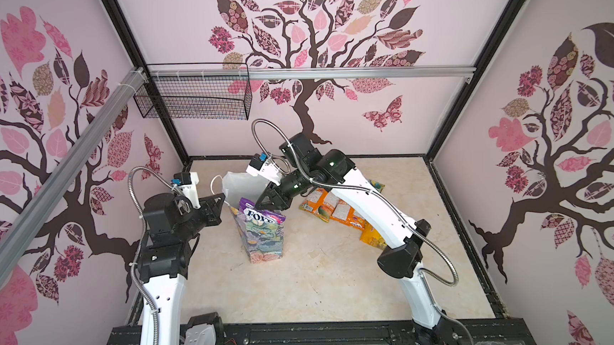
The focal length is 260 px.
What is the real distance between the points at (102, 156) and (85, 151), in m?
0.099
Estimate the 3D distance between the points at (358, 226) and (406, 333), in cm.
36.1
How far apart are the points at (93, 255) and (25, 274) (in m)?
0.169
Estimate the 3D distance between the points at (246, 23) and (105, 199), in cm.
68.8
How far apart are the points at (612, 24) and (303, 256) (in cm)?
96.5
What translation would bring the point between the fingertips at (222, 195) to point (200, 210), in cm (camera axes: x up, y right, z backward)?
-3.2, -2.1, 10.1
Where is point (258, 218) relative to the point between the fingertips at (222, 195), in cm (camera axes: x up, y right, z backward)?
-6.3, 10.0, 0.5
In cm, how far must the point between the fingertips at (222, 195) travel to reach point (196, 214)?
12.5
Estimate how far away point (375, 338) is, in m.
0.770
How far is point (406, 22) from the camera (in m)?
0.833
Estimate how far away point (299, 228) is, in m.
0.996
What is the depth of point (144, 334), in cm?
41.2
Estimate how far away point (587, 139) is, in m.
0.611
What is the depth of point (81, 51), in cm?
67.0
